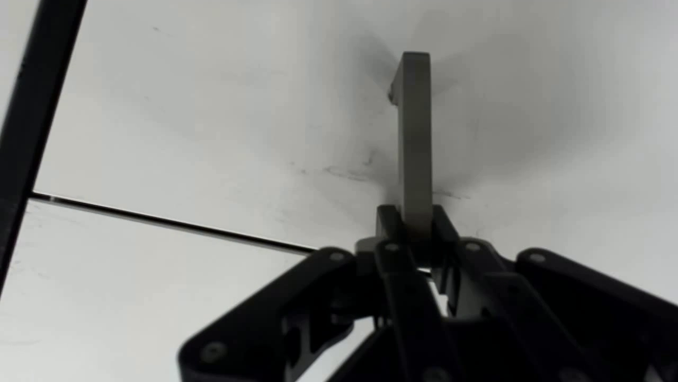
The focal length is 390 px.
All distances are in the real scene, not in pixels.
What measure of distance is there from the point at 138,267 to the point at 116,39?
0.113 m

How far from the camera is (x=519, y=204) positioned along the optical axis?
0.614 ft

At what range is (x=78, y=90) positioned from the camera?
19.1 centimetres

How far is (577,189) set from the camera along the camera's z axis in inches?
7.42

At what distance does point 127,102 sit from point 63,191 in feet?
0.171

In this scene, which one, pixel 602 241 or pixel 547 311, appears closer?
pixel 547 311

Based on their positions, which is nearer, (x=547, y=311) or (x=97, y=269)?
(x=547, y=311)

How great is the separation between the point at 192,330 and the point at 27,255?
0.278 feet

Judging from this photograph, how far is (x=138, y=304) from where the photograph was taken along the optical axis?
7.10 inches

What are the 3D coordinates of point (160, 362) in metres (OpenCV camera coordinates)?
(-0.084, 0.078, 0.179)

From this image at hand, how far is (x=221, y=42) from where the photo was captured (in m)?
0.194

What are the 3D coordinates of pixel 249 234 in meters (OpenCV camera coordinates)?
(-0.044, 0.020, 0.185)

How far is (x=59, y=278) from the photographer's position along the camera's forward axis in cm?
18.1

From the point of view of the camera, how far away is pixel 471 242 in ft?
0.428

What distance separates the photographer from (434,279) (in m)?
0.148

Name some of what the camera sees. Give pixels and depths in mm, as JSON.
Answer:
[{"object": "handle", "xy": [417, 132], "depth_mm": 156}]

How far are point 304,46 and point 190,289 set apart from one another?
13.0 cm
